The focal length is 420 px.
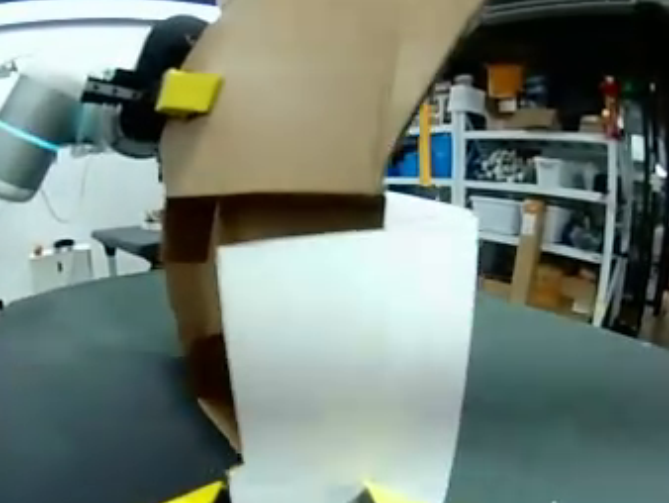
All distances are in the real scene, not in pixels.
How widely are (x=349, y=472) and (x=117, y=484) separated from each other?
0.152 m

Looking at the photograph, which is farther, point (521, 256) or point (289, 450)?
point (521, 256)

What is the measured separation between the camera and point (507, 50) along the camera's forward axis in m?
3.047

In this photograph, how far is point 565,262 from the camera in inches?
98.02

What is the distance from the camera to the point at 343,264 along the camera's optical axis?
9.3 cm

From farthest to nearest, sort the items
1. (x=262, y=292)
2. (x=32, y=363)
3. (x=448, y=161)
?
1. (x=448, y=161)
2. (x=32, y=363)
3. (x=262, y=292)

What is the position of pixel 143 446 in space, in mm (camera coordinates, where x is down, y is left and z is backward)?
(115, 115, -212)

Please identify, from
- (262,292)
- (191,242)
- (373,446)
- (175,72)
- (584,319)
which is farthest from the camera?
(584,319)

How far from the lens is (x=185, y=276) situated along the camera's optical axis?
1.016ft

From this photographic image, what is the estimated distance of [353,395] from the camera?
99mm

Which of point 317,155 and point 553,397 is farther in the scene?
point 553,397

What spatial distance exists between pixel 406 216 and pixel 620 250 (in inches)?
115.26

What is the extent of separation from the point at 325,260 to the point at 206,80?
166 millimetres

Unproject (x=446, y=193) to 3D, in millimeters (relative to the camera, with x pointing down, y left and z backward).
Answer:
(-478, -880, -3185)

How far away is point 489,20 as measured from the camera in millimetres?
2957

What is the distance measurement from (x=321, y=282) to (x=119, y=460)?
19.3cm

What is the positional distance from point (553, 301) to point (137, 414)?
275.4cm

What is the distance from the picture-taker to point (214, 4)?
9.043 ft

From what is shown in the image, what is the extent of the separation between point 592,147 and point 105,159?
130.93 inches

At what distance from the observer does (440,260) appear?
0.360 ft

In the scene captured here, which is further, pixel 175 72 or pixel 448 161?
pixel 448 161

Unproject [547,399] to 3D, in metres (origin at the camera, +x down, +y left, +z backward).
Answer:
(0.112, -0.178, -0.294)

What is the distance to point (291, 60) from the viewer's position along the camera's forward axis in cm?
14.1
